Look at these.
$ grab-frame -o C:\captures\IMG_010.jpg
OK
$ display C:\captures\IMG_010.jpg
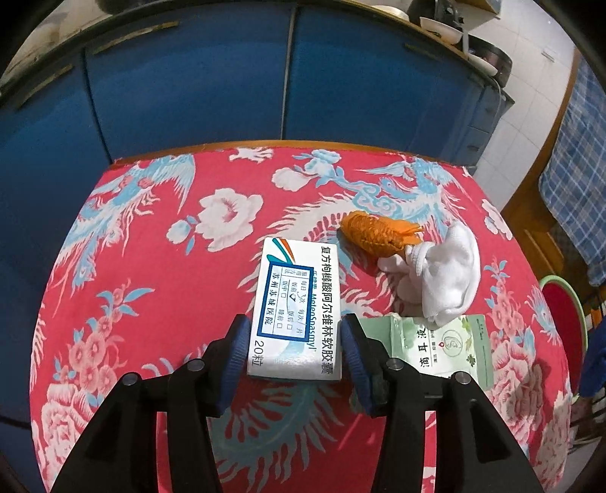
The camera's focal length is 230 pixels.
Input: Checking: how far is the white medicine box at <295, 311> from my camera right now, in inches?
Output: 4.6in.
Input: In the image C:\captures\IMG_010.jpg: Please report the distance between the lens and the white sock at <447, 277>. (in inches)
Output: 4.0in.
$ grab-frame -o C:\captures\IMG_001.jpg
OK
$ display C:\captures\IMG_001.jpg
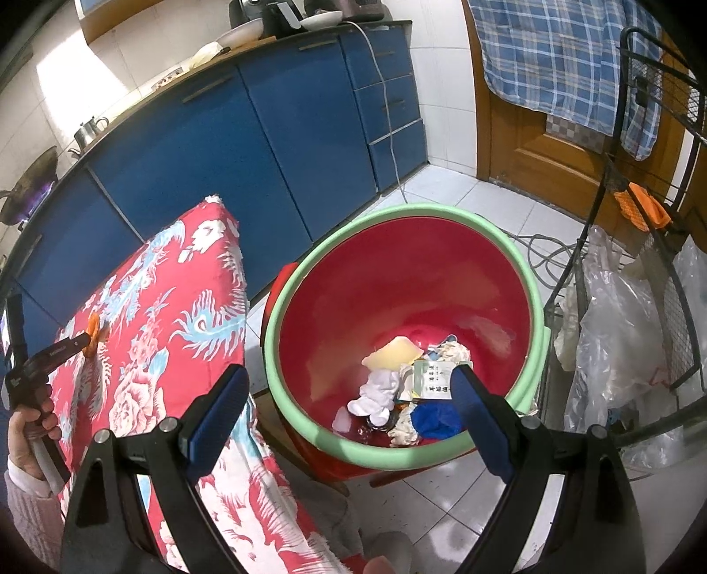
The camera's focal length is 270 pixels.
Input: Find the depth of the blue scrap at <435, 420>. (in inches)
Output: 12.6in.
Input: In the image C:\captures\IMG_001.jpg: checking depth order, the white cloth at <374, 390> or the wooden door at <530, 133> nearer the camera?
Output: The white cloth.
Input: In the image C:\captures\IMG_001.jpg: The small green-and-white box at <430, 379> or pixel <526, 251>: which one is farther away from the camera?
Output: Pixel <526, 251>.
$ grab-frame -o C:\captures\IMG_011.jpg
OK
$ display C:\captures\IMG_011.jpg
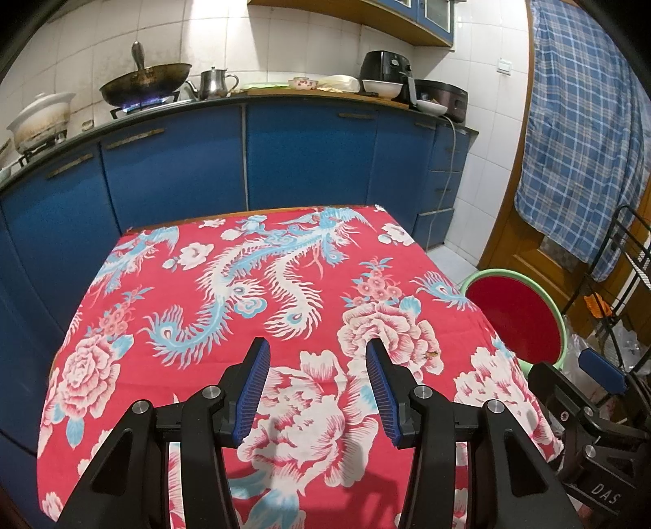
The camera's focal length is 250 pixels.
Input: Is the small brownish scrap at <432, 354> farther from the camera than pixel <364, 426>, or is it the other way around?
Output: The small brownish scrap at <432, 354>.
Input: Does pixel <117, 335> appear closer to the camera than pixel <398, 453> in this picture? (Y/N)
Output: N.
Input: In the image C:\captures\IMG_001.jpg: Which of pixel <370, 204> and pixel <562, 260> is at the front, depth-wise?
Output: Pixel <562, 260>.
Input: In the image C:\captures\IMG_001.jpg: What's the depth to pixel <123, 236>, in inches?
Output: 20.3in.
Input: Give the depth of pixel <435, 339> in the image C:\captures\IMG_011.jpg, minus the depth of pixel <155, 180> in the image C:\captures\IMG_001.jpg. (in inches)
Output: -10.5in.
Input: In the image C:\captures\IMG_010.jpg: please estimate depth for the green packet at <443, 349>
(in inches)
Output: 4.4in.
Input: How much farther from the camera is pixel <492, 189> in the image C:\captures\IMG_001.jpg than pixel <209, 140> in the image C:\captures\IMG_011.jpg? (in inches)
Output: 21.3in.
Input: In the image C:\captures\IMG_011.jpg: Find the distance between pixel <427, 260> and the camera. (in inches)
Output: 14.7in.
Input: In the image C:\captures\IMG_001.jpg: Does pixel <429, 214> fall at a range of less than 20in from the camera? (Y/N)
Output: Y.
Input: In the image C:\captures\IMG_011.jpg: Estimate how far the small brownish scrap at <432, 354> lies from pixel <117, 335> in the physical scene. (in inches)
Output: 14.3in.
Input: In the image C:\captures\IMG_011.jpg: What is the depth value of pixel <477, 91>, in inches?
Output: 35.3in.
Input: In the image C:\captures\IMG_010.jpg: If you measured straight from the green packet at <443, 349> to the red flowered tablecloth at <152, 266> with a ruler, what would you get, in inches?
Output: 8.2in.
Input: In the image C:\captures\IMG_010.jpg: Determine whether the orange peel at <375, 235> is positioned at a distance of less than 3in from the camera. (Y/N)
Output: N.
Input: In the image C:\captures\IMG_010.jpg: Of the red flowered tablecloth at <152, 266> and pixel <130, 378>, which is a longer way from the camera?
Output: The red flowered tablecloth at <152, 266>.
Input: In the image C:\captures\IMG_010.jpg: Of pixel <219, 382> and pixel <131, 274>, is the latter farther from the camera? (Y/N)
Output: Y.
